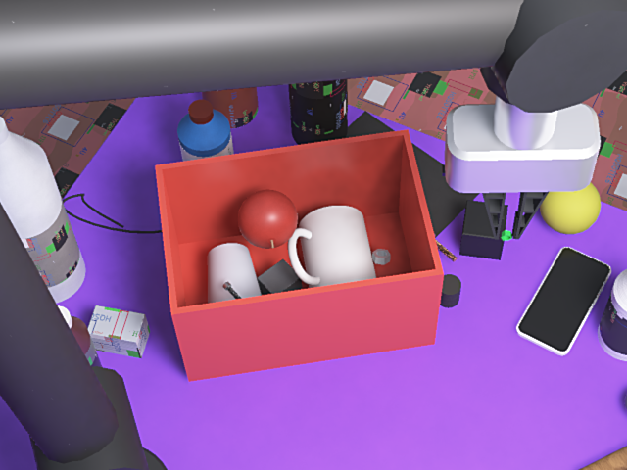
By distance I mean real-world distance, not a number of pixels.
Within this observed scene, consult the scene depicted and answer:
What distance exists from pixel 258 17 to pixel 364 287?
0.62 metres

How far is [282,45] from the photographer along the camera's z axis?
78.4cm

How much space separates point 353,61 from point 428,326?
2.284ft

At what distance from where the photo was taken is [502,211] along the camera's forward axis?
1124mm

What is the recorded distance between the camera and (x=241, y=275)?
4.876 feet

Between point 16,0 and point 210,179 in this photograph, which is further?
point 210,179

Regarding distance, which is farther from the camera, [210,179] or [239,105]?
[239,105]

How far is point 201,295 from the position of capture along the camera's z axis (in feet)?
5.08

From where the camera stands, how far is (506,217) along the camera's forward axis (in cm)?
160.1

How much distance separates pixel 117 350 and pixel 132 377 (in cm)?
3.8

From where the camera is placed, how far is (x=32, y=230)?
141.1 centimetres

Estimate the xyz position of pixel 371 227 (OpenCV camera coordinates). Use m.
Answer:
(0.075, -0.009, 1.594)

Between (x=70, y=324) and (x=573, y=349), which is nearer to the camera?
(x=70, y=324)

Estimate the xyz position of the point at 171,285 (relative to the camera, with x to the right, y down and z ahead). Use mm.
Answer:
(-155, 55, 1364)

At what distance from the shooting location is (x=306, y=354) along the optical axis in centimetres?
147.8

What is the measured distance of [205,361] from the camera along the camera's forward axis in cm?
145.2

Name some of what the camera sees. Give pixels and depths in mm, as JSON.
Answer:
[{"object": "box", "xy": [119, 331], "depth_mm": 1477}]

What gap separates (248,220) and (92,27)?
0.72 metres
